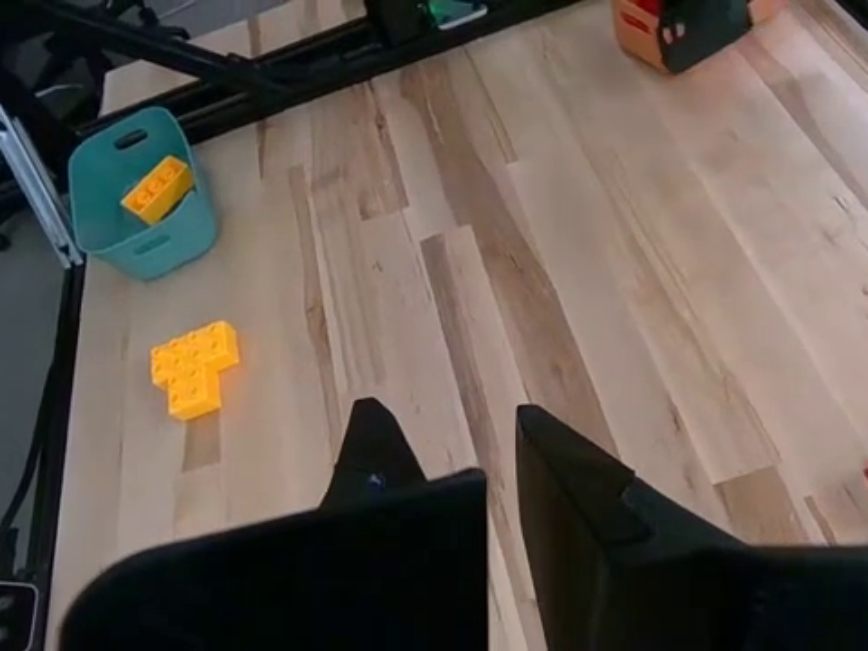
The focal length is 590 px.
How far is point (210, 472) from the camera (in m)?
0.423
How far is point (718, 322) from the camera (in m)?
0.393
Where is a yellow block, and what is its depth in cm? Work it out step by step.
Position in the image: (161, 188)
Edges: (136, 214), (186, 164)
Size in pixels = √((186 − 136)² + (214 − 164)²) = 71 px
Real size ≈ 6.5 cm
Depth = focal length × real size ÷ size in pixels = 590 × 6.5 ÷ 71 = 54.0 cm
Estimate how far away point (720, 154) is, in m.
0.457
